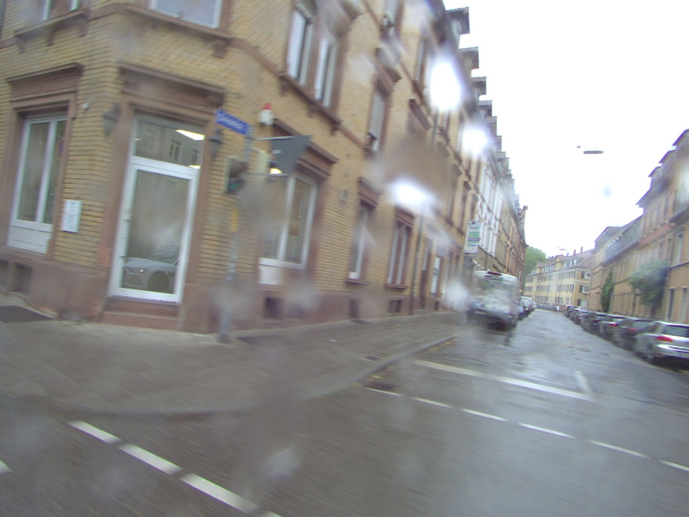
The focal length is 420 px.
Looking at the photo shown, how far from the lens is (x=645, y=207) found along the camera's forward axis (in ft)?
127

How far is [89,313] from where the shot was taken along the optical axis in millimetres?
6582

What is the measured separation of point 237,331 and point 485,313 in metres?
13.9

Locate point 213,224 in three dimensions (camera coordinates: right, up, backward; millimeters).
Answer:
(-2224, 553, -7207)

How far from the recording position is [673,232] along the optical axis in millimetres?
28378

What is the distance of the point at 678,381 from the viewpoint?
37.2ft

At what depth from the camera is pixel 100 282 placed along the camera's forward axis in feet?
21.8

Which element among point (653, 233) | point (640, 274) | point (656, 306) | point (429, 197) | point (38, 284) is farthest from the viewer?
point (653, 233)

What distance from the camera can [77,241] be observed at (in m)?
6.75

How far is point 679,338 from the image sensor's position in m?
14.2

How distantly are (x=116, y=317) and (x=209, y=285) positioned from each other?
1499mm

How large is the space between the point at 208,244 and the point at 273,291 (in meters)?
1.94

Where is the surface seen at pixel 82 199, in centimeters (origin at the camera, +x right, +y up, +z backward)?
(-419, 90, -677)

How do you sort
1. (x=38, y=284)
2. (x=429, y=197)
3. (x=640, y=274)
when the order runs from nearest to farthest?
(x=38, y=284)
(x=429, y=197)
(x=640, y=274)

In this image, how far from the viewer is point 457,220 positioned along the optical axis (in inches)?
966

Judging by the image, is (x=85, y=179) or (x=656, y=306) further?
(x=656, y=306)

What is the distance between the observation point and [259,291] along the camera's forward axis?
327 inches

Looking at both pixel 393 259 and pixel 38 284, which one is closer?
pixel 38 284

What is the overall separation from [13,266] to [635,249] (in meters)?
46.0

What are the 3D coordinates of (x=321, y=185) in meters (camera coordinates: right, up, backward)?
(-0.55, 1.70, -10.29)

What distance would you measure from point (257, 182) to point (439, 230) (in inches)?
593

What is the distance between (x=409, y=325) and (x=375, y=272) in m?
2.07

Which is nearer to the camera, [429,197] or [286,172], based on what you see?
[286,172]
